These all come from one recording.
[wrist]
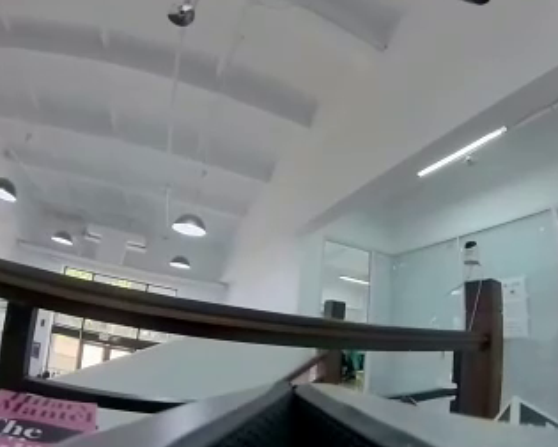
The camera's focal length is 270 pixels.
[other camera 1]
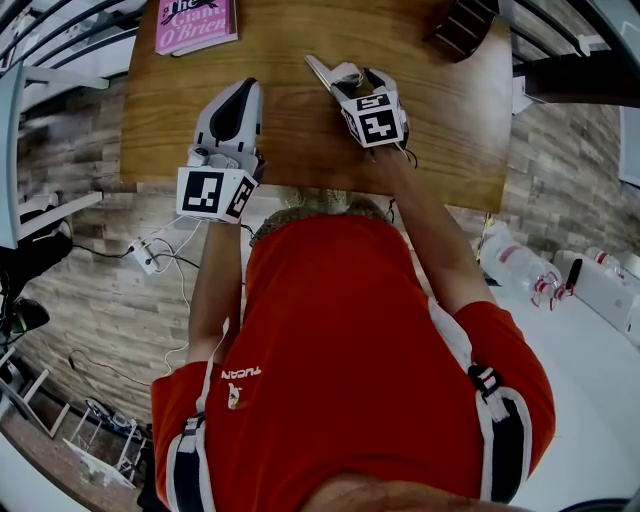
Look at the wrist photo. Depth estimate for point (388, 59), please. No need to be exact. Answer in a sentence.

The depth is 2.5 m.

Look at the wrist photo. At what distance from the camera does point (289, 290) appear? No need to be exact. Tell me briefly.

Estimated at 3.7 m.

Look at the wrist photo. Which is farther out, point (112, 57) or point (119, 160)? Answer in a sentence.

The farther one is point (119, 160).

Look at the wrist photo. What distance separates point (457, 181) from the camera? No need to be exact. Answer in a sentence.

Point (457, 181) sits about 3.2 m away.

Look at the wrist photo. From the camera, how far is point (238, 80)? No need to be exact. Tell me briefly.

Roughly 3.3 m from the viewpoint.

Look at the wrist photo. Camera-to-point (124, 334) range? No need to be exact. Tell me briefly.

About 5.5 m from the camera.

